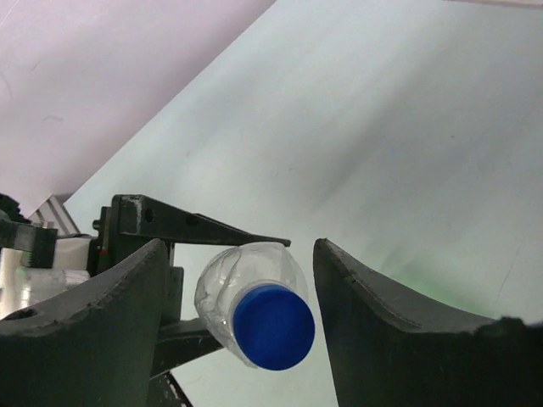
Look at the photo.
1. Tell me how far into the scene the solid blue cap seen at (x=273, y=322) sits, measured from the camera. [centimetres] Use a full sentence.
The solid blue cap seen at (x=273, y=322) lies at roughly 13.1 cm from the camera.
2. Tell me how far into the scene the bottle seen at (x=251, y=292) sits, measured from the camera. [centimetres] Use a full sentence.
The bottle seen at (x=251, y=292) lies at roughly 13.3 cm from the camera.
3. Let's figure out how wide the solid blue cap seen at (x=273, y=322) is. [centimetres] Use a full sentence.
For the solid blue cap seen at (x=273, y=322), the width is 3.0 cm.
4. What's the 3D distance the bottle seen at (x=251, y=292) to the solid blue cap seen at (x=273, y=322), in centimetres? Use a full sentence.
In the real scene, the bottle seen at (x=251, y=292) and the solid blue cap seen at (x=273, y=322) are separated by 1.3 cm, point to point.
